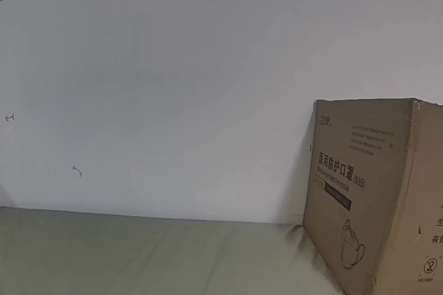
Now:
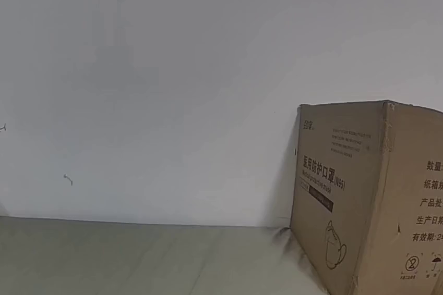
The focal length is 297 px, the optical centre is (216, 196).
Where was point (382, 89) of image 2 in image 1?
[402, 86]
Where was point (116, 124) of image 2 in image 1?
[127, 115]
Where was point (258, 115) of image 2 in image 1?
[273, 109]
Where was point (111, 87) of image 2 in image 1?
[123, 77]
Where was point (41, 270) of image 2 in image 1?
[48, 264]
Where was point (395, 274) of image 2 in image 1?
[413, 276]
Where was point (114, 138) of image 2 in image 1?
[125, 129]
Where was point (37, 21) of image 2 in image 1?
[48, 9]
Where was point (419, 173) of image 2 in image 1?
[442, 174]
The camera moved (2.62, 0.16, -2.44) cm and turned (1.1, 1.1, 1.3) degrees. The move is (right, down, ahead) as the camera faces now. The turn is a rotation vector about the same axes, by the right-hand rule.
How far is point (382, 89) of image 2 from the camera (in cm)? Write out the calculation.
Same point in image 1: (402, 86)
Lens distortion: too large to triangulate
Depth ≈ 108.8 cm
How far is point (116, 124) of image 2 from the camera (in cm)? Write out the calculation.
Same point in image 1: (127, 115)
Lens distortion: too large to triangulate
Depth ≈ 109.8 cm
